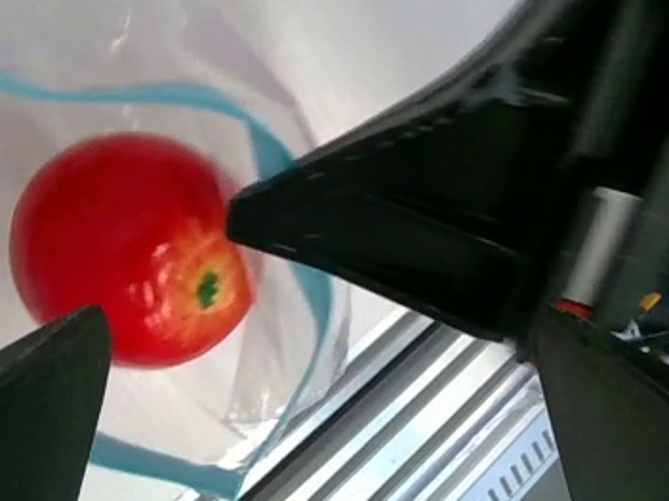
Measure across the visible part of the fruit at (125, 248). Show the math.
True size ≈ 7.4 cm
Edge pixels: (96, 138), (158, 368)
Size in pixels = √((158 - 96)² + (368 - 138)²) = 238 px
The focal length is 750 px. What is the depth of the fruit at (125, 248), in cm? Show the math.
Distance from the camera = focal length · true size / size in pixels = 750 · 7.4 / 238 = 23.3 cm
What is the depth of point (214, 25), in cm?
36.3
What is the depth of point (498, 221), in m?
0.19
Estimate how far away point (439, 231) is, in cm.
18.8
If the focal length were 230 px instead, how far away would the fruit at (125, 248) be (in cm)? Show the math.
Distance from the camera = focal length · true size / size in pixels = 230 · 7.4 / 238 = 7.2 cm
